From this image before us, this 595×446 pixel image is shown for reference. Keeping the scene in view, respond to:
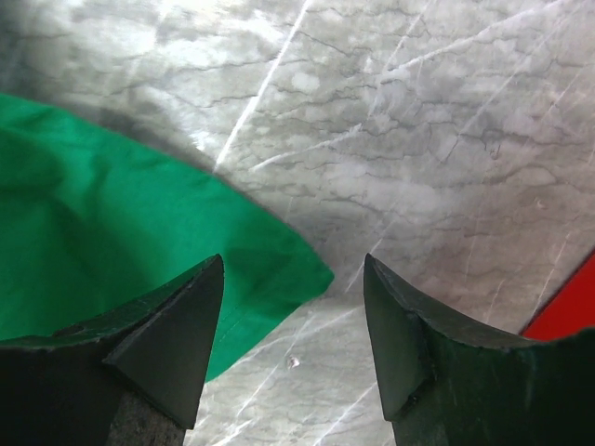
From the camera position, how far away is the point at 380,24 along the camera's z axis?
12.7 centimetres

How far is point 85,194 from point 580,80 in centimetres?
19.3

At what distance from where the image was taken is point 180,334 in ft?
0.327

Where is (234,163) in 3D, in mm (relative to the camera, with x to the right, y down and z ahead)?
(-28, -23, 144)

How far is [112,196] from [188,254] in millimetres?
38

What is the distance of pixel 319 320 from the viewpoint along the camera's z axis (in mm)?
176

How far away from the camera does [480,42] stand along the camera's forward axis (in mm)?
130

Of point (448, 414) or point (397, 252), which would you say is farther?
point (397, 252)

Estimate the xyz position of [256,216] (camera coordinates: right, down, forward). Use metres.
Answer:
(-0.020, -0.002, 0.152)

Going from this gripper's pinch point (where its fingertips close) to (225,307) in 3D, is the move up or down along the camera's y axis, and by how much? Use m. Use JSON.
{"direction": "down", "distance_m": 0.021}

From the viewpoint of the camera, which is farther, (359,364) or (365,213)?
(359,364)

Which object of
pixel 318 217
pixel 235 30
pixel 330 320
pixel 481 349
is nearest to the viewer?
pixel 481 349

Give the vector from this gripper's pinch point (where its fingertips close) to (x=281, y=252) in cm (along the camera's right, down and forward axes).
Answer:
(-0.5, -0.5, 1.0)

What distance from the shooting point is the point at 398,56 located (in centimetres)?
13.1

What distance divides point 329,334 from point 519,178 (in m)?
0.110

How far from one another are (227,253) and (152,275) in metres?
0.034

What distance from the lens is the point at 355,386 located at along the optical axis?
0.640 ft

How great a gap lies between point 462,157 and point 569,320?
91 mm

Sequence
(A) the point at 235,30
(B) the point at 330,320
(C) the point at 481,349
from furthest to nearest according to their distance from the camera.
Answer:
(B) the point at 330,320
(A) the point at 235,30
(C) the point at 481,349

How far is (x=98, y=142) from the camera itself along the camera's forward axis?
5.12 inches

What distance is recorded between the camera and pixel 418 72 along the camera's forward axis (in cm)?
13.3

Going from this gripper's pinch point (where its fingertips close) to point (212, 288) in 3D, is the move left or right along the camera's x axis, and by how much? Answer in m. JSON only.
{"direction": "left", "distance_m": 0.028}

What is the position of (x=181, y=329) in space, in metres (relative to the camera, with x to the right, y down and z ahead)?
(-0.034, 0.030, 0.101)

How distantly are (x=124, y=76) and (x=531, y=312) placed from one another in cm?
20.9

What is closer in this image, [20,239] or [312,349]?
[20,239]

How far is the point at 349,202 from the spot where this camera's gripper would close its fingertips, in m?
0.036

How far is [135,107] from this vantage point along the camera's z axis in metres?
0.134
